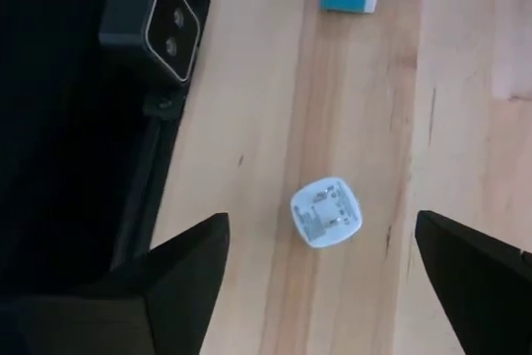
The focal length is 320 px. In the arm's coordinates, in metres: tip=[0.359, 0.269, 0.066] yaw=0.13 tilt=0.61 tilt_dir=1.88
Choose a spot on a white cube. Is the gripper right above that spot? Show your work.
White cube: pixel (327, 211)
Where the gripper would land: (335, 237)
Gap right in the picture ~ -0.004 m
Gap up in the picture ~ 0.012 m
Picture right, in the arm's axes = (cos(yaw), sin(yaw)) = (cos(0.13), sin(0.13)) = (0.992, 0.130)
Picture up, in the arm's axes = (-sin(yaw), cos(yaw)) = (-0.130, 0.992)
Move = gap right * picture right + gap up * picture up = -0.004 * (0.992, 0.130) + 0.012 * (-0.130, 0.992) = (-0.006, 0.011) m
New position = tip + move = (0.359, 0.269) + (-0.006, 0.011) = (0.353, 0.280) m
Distance to move = sqrt((-0.006)**2 + 0.011**2) = 0.013 m
Lined up (within 0.02 m)? 0.013 < 0.02, so yes
